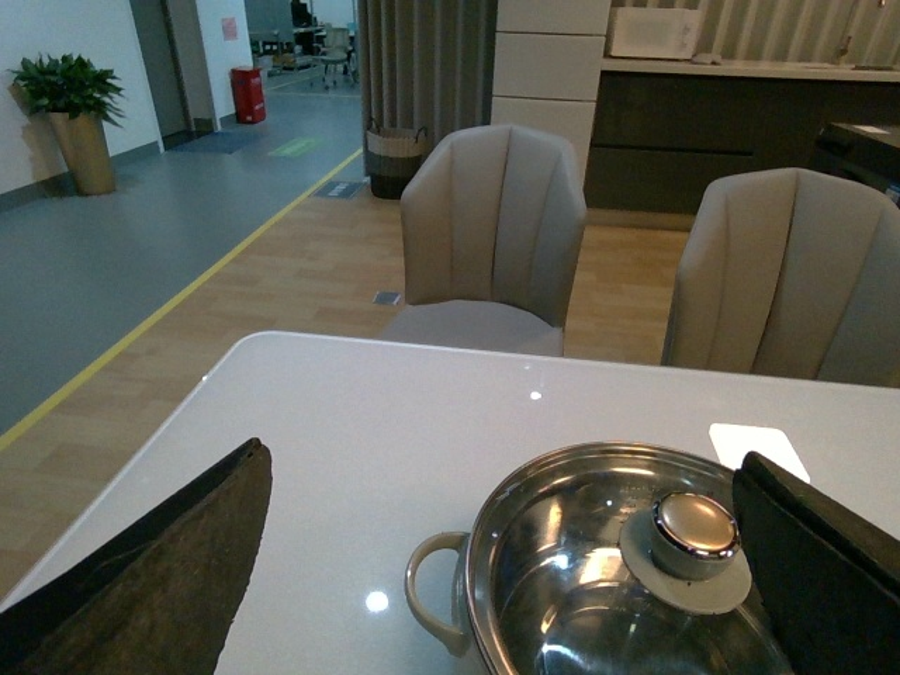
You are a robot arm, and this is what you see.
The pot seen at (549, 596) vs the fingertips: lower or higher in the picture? lower
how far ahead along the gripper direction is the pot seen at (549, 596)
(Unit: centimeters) 18.7
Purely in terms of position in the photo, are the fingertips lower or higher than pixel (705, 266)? lower
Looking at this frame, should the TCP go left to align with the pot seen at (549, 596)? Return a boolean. false
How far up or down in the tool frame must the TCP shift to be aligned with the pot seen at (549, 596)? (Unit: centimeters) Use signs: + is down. 29.8
